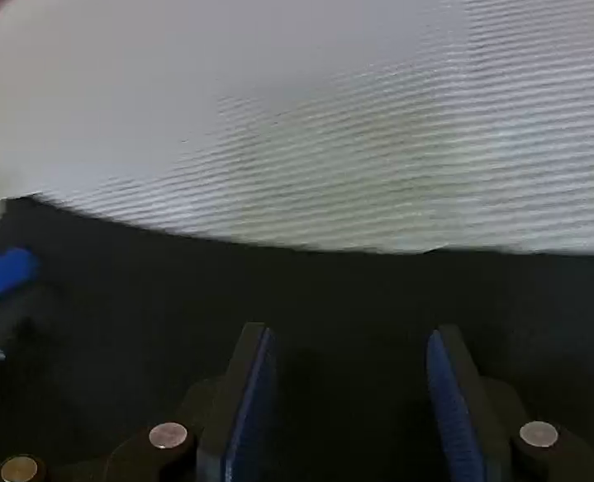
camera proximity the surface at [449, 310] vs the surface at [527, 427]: the surface at [527, 427]
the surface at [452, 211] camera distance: 153 millimeters
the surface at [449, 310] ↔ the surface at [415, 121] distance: 68 millimeters
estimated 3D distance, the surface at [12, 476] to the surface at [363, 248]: 124 millimeters
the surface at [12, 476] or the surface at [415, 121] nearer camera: the surface at [12, 476]
